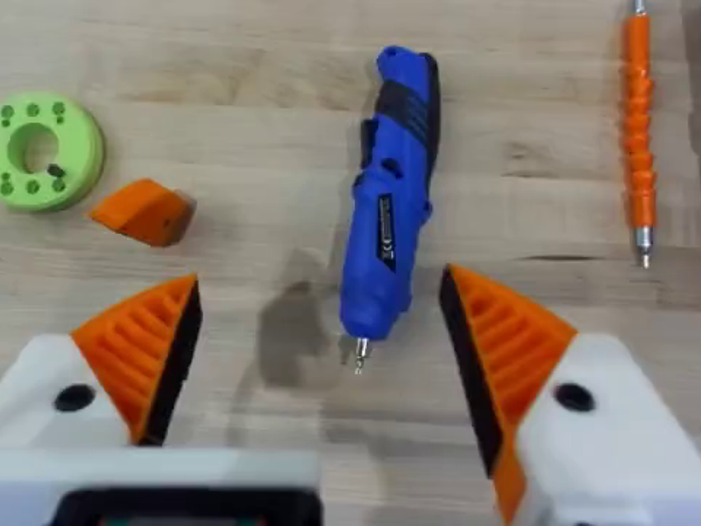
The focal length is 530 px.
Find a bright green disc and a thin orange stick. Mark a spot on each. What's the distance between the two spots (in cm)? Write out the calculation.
Bright green disc: pixel (40, 146), depth ≈ 40.7 cm
Thin orange stick: pixel (637, 132), depth ≈ 38.3 cm
Offset in the image plane ≈ 44.0 cm
Depth offset = 40.7 - 38.3 = 2.4 cm
Total distance = √(offset in the image plane² + depth offset²) = √(44.0² + 2.4²) = 44.1 cm
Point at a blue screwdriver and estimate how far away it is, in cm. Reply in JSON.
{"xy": [390, 219], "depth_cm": 35.0}
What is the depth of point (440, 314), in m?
0.39
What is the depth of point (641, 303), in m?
0.38
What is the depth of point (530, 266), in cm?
38.7
